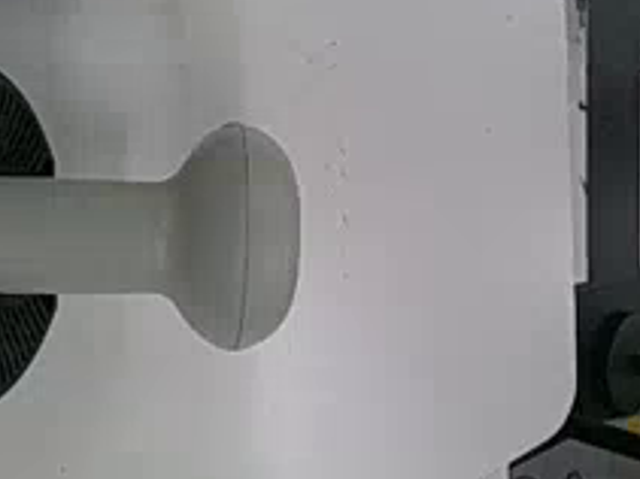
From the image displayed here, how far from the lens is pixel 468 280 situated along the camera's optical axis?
1.347ft

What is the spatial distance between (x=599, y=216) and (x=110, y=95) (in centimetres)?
197.5

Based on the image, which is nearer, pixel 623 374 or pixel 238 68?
pixel 238 68

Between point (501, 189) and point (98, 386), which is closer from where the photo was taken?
point (98, 386)

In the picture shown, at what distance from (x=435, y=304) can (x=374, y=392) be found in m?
0.065

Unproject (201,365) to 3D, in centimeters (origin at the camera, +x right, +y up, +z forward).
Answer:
(-5.3, -5.6, 29.1)

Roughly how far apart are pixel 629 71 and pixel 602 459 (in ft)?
3.926

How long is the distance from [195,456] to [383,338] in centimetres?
12.4

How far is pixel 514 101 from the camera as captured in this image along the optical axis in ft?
1.405

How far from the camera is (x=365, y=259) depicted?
0.352 meters

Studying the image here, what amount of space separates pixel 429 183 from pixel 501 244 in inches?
3.12

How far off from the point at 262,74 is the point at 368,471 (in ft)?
0.719

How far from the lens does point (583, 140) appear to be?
6.331 ft

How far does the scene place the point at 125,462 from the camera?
270mm

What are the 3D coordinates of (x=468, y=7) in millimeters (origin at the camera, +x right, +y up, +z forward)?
(87, 137, 395)

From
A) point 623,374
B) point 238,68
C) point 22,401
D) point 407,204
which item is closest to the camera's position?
point 22,401

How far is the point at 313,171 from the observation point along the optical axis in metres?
0.326

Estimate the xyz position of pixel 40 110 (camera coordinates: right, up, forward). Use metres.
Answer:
(-0.105, 0.048, 0.238)

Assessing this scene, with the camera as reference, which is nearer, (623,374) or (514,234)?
(514,234)

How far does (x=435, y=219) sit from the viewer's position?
0.386 m

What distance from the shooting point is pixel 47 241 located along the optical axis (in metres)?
0.183

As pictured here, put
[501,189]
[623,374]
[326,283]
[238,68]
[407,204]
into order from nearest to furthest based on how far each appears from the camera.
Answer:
[238,68] → [326,283] → [407,204] → [501,189] → [623,374]

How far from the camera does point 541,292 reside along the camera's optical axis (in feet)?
1.513
